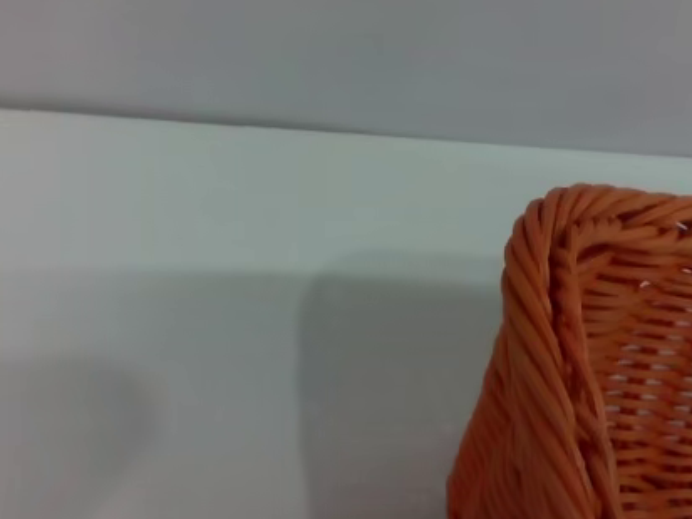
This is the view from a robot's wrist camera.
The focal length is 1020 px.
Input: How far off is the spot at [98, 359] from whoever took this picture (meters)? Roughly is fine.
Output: 0.28 meters
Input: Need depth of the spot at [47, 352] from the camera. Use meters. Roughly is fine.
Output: 0.28 meters
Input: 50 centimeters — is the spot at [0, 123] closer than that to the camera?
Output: yep
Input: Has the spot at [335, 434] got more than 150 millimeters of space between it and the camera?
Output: yep
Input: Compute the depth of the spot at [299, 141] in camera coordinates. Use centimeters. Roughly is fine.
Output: 35 centimeters
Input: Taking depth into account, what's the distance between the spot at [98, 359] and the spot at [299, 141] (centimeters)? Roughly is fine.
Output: 11 centimeters
